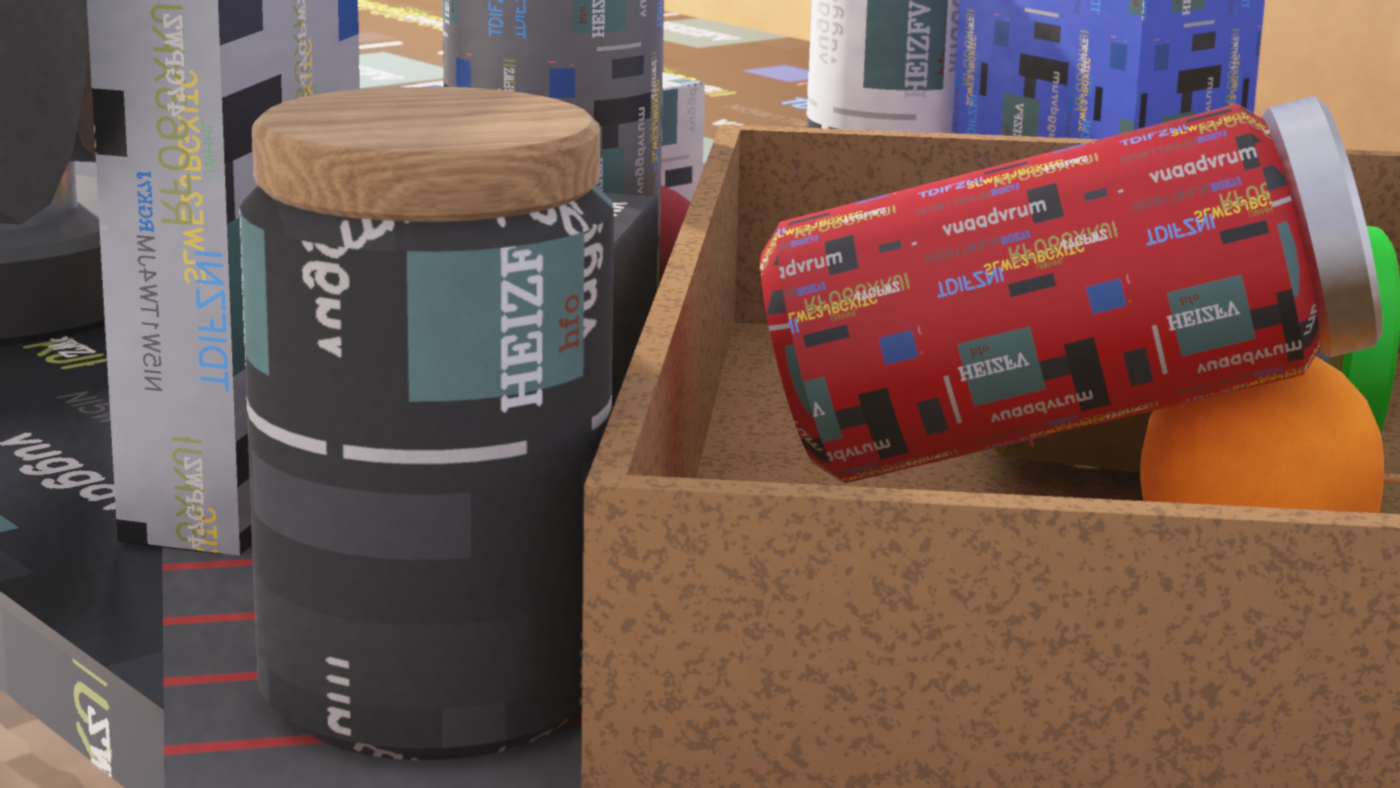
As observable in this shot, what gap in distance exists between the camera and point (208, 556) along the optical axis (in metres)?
0.639

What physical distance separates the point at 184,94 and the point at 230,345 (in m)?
0.067

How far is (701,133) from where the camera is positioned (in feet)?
3.072

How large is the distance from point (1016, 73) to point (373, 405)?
454mm

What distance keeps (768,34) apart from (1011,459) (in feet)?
2.693

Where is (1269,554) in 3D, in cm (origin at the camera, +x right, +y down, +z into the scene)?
(11.6, 3.3, 47.5)

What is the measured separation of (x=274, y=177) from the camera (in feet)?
1.632

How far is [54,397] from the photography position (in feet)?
2.517

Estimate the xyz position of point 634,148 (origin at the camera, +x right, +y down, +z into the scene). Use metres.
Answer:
(-0.022, -0.083, 0.793)

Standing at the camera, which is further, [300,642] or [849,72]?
[849,72]

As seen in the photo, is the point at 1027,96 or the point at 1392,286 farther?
the point at 1027,96

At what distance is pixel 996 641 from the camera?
0.486 meters

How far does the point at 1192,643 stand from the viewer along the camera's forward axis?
0.483m

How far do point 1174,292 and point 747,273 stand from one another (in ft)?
1.035

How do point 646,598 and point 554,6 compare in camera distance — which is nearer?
point 646,598

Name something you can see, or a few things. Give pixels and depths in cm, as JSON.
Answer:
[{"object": "jar", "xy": [424, 412], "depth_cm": 49.5}]

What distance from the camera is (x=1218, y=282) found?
1.804ft

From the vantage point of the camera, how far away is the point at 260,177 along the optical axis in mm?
505
